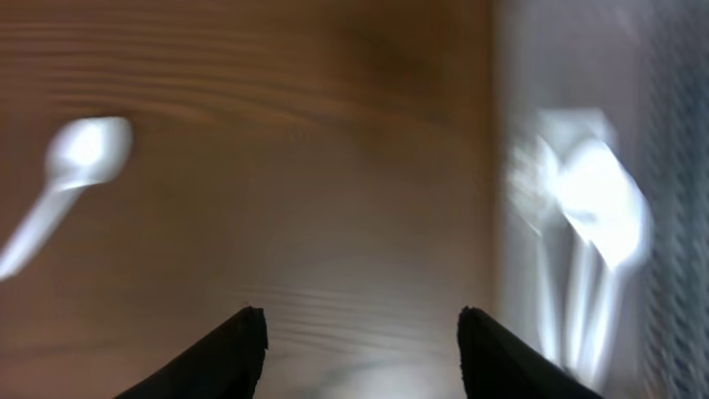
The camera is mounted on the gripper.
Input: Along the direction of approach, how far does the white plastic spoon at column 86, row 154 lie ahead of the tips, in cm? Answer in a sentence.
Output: The white plastic spoon at column 86, row 154 is 19.3 cm ahead.
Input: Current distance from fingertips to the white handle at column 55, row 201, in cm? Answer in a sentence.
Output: That's about 31.3 cm.
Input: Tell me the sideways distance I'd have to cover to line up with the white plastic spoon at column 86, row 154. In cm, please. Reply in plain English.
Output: For the white plastic spoon at column 86, row 154: 21.0 cm to the left.
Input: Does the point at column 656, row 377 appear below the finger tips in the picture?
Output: Yes.
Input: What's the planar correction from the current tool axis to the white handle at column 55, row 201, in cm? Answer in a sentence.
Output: Aligning the claw with the white handle at column 55, row 201 in the tool frame takes 24.4 cm to the left and 5.5 cm down.
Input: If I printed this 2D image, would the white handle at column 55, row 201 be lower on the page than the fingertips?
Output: No.
